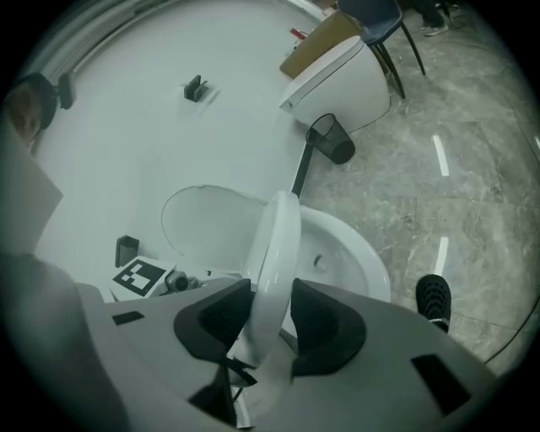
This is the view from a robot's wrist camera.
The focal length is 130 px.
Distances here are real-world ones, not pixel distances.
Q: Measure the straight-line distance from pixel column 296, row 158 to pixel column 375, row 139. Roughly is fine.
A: 605 millimeters
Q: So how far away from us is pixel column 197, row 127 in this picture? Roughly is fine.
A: 658 millimeters
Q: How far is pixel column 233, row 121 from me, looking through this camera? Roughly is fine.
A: 755 millimeters
